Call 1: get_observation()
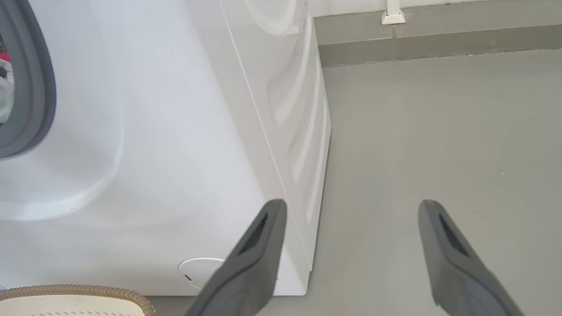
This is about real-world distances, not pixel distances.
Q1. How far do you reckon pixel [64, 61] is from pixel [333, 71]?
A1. The real-world distance between pixel [64, 61] and pixel [333, 71] is approximately 0.771 metres.

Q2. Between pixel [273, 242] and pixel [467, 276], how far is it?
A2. Pixel [467, 276] and pixel [273, 242] sit about 0.047 metres from each other.

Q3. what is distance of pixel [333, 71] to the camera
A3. Looking through the camera, pixel [333, 71] is about 0.968 metres away.

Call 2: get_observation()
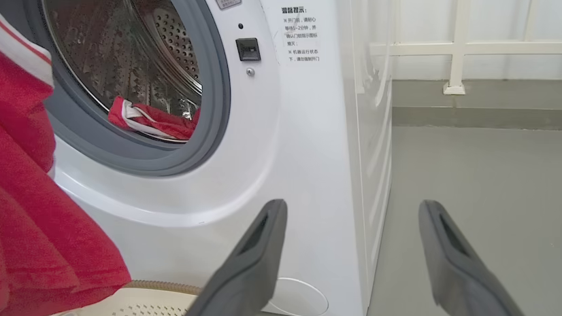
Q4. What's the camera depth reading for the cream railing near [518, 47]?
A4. The distance between the lens and the cream railing near [518, 47] is 0.895 metres.

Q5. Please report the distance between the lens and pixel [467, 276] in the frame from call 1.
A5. The depth at pixel [467, 276] in the frame from call 1 is 0.068 metres.

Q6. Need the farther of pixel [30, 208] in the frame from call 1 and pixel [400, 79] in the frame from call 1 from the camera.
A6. Checking pixel [30, 208] in the frame from call 1 against pixel [400, 79] in the frame from call 1, the farther from the camera turns out to be pixel [400, 79] in the frame from call 1.

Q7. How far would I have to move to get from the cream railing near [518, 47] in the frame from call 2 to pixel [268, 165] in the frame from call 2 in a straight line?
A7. The actual distance between the cream railing near [518, 47] in the frame from call 2 and pixel [268, 165] in the frame from call 2 is close to 0.939 metres.

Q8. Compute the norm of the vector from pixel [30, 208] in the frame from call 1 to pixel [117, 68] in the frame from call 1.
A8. The direct distance between pixel [30, 208] in the frame from call 1 and pixel [117, 68] in the frame from call 1 works out to 0.269 metres.

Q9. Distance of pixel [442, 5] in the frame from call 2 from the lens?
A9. Along the camera's viewing axis, pixel [442, 5] in the frame from call 2 is 0.955 metres out.

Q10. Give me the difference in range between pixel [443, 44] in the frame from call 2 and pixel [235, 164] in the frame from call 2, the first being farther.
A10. With pixel [235, 164] in the frame from call 2 set to zero depth, pixel [443, 44] in the frame from call 2 sits at 0.538 metres.

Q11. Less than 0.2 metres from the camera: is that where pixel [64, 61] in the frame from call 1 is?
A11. no

